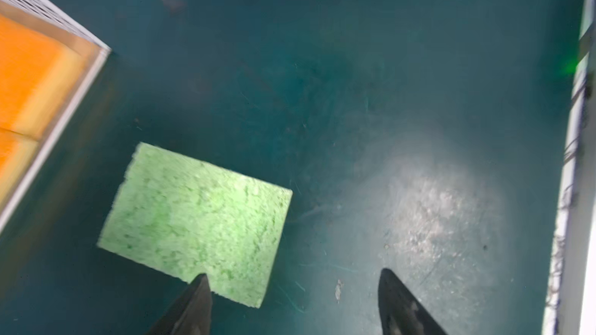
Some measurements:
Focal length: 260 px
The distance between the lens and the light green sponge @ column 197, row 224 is 7 in.
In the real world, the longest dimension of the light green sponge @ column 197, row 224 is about 5 in.
